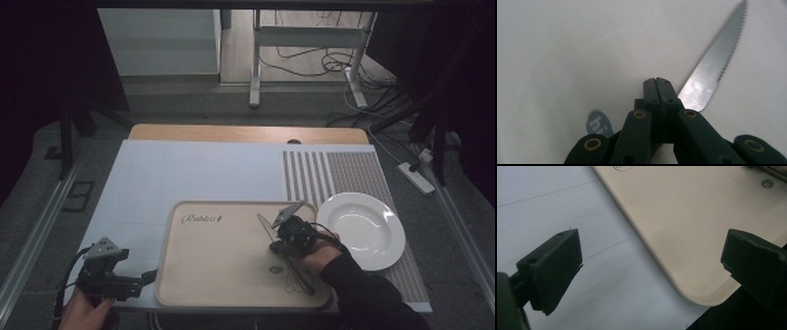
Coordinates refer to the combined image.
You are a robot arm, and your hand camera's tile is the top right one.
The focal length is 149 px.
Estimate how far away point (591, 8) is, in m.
0.133
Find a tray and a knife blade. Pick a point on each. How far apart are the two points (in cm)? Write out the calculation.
Tray: pixel (566, 51), depth ~ 12.6 cm
Knife blade: pixel (717, 65), depth ~ 11.2 cm
Offset across the image ~ 12.2 cm
Depth offset = 12.6 - 11.2 = 1.4 cm
Total distance = sqrt(offset across the image**2 + depth offset**2) = sqrt(12.2**2 + 1.4**2) = 12.3 cm
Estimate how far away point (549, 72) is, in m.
0.124
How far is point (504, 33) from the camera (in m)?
0.138
